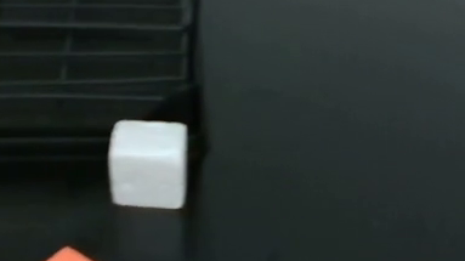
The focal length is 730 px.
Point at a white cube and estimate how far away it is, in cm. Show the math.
Pixel: (147, 157)
Edges: (146, 206), (148, 121)
Apparent span = sqrt((148 - 146)^2 + (206 - 121)^2) = 85 px
Real span ≈ 4.2 cm
Distance = focal length * real span / apparent span = 730 * 4.2 / 85 = 36.1 cm
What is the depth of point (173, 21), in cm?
49.8
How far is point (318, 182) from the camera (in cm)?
38.5
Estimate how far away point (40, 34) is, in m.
0.474
